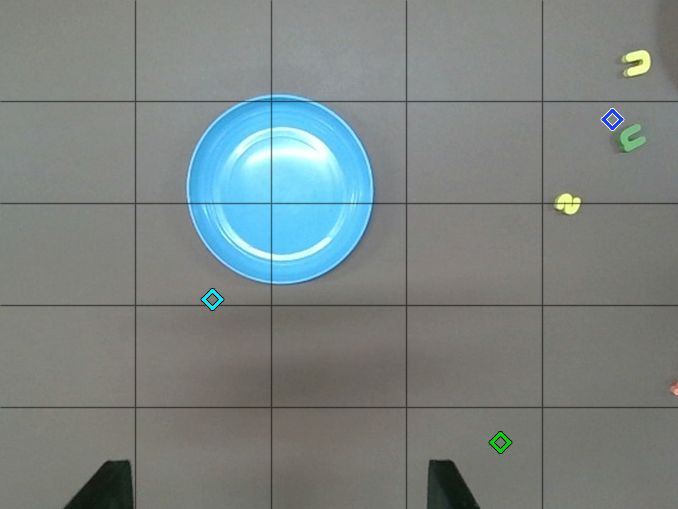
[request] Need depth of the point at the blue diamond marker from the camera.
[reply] Approximately 55.8 centimetres.
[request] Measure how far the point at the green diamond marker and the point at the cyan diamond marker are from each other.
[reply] Approximately 38.5 centimetres.
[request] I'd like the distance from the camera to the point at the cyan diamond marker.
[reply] Approximately 56.9 centimetres.
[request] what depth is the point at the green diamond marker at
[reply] Approximately 60.5 centimetres.
